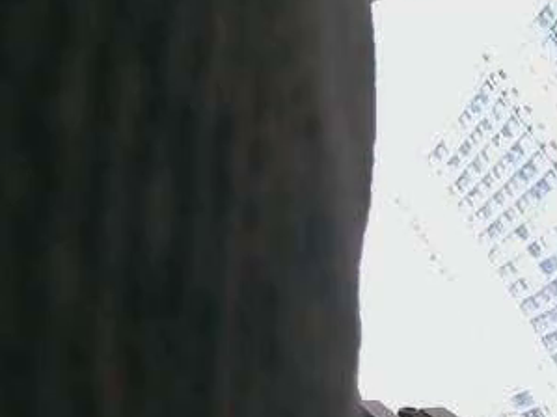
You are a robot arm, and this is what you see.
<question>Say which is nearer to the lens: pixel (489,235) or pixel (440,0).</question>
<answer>pixel (489,235)</answer>
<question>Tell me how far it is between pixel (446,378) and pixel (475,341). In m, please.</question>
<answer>0.09 m</answer>
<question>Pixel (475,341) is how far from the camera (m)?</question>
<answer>1.39 m</answer>
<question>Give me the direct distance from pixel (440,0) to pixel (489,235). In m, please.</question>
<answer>0.62 m</answer>
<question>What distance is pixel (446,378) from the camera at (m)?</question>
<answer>1.39 m</answer>
